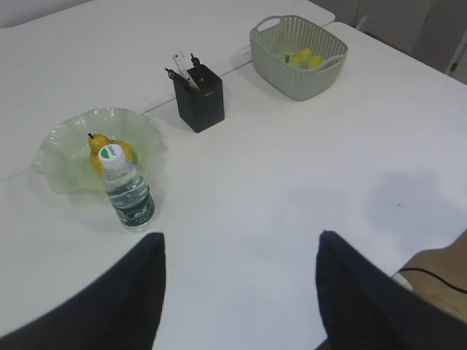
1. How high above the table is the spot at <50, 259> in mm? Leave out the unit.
0
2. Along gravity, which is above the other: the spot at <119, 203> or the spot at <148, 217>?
spot at <119, 203>
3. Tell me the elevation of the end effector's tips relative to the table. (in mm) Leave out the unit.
416
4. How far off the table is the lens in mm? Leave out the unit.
528
